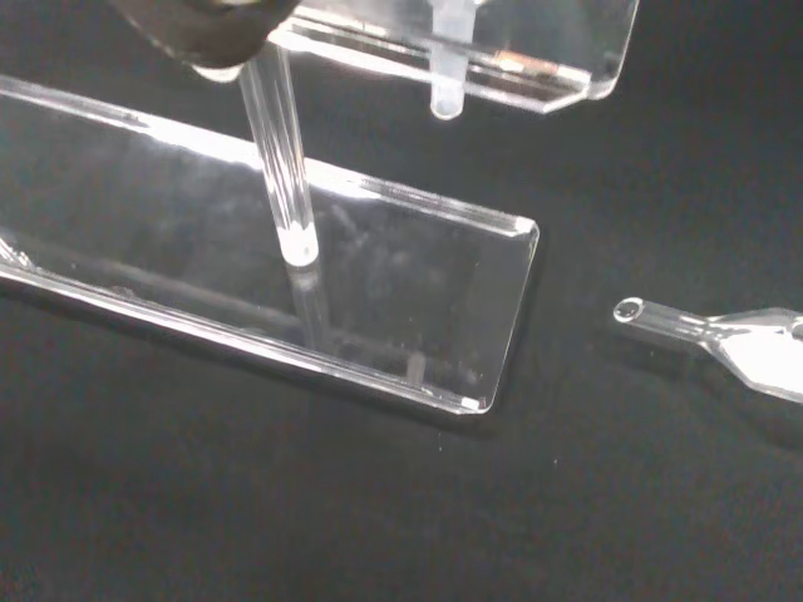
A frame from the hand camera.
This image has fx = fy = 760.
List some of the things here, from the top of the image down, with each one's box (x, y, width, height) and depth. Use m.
1. clear plastic tray: [271, 0, 366, 114], 0.157 m
2. clear plastic tray: [0, 77, 538, 337], 0.333 m

